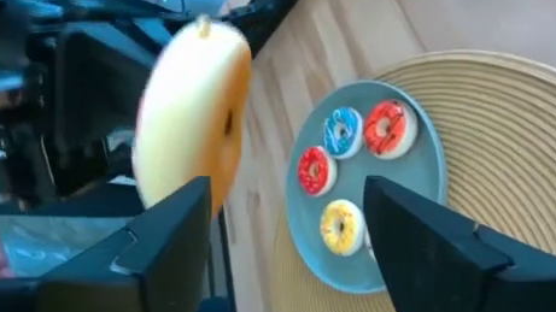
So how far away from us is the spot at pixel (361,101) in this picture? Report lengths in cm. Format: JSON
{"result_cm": 36.4}

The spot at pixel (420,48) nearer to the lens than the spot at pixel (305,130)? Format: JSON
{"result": true}

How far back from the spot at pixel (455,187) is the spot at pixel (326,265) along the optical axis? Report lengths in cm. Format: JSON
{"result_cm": 8.1}

